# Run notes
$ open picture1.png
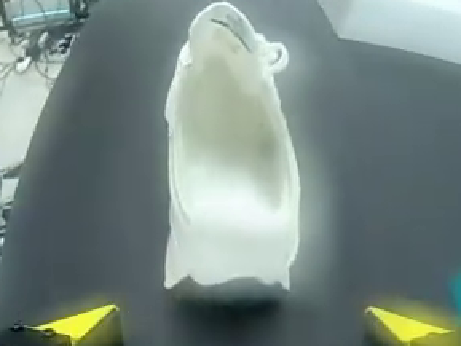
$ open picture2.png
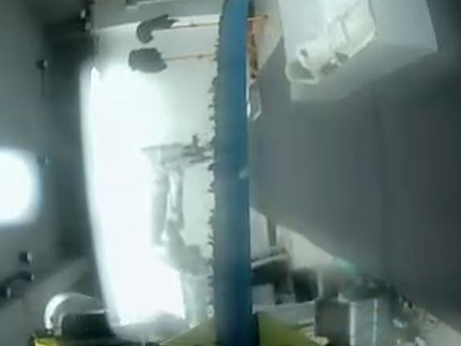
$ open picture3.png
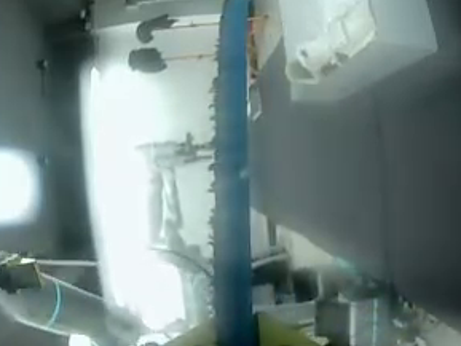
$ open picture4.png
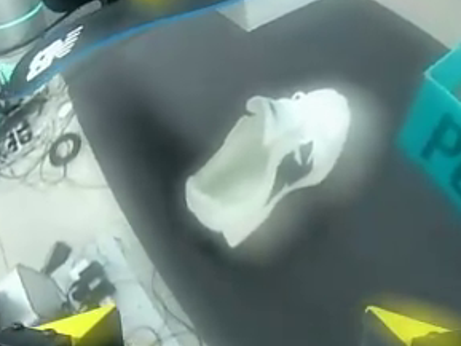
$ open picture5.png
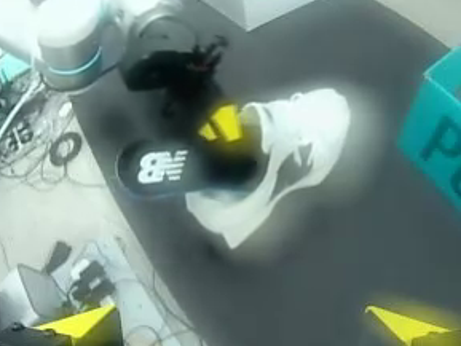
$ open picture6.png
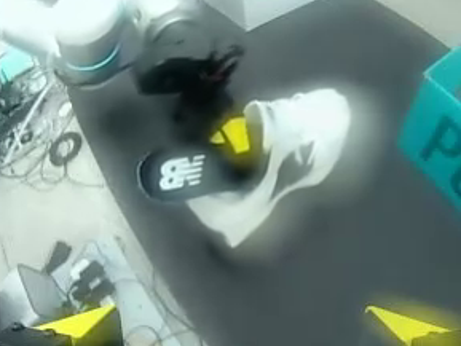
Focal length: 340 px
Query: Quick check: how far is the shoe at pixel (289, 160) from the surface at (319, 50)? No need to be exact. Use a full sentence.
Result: A string stretched from the shoe at pixel (289, 160) to the surface at (319, 50) would measure 31 centimeters.
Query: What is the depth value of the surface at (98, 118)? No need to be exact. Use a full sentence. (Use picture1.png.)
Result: The camera sees the surface at (98, 118) at a depth of 33 centimeters.
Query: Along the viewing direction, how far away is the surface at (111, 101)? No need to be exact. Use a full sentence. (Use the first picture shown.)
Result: The surface at (111, 101) lies at roughly 35 centimeters from the camera.
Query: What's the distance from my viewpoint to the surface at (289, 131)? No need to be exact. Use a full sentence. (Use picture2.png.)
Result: The surface at (289, 131) appears at a camera distance of 112 centimeters.
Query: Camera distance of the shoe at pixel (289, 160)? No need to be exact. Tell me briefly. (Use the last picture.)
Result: The depth of the shoe at pixel (289, 160) is 42 centimeters.
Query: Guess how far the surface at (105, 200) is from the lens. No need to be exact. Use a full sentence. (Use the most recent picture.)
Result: Measured from the camera, the surface at (105, 200) is 141 centimeters away.
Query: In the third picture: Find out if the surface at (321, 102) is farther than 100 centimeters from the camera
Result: nope
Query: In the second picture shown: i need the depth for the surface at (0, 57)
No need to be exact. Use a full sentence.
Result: Looking through the camera, the surface at (0, 57) is about 307 centimeters away.
